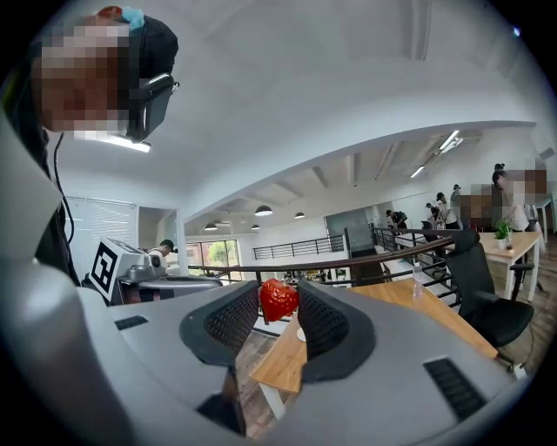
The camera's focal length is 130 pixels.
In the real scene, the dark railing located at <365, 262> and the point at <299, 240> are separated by 5.25 metres, point to point.
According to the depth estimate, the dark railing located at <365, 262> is 1.06 metres from the camera.
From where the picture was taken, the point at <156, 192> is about 2.00 metres away.
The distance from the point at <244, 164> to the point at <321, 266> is 1.59 metres.
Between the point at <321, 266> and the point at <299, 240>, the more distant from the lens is the point at <299, 240>.
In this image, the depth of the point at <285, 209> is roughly 6.61 metres.
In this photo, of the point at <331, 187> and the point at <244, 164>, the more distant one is the point at <331, 187>.
